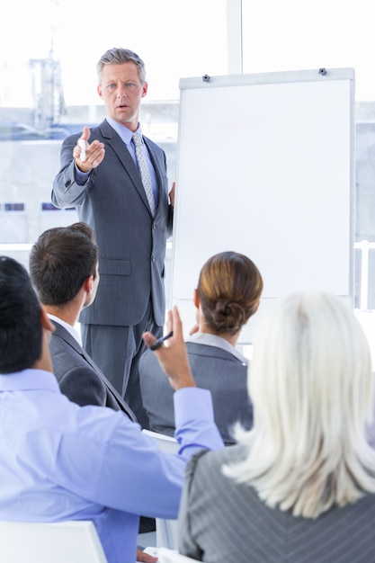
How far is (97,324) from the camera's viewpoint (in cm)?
330

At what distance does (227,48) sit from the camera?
162 inches

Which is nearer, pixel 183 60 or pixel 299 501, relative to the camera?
pixel 299 501

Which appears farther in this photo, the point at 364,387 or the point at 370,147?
the point at 370,147

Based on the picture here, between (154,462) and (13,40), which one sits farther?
(13,40)

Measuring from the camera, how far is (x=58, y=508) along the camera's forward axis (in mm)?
1431

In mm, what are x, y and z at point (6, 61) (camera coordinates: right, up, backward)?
(-1105, 1344, -4562)

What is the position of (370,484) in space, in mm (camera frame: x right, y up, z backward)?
(270, -299, -1103)

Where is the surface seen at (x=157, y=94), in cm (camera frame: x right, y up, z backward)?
(-18, 111, -445)

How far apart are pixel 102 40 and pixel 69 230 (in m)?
2.47

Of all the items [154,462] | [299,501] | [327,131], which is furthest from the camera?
[327,131]

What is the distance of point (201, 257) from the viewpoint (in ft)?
11.1

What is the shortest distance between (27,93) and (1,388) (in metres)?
3.52

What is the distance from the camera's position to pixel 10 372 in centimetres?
144

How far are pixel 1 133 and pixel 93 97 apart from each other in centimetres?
68

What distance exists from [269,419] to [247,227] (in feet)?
7.57

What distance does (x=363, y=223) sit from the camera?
446cm

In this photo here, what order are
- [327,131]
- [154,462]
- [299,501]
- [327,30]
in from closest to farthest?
[299,501]
[154,462]
[327,131]
[327,30]

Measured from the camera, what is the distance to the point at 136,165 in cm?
338

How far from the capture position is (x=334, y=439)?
109cm

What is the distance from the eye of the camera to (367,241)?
4480 millimetres

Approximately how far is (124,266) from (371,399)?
224cm

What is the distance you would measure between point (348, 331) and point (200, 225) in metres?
2.30
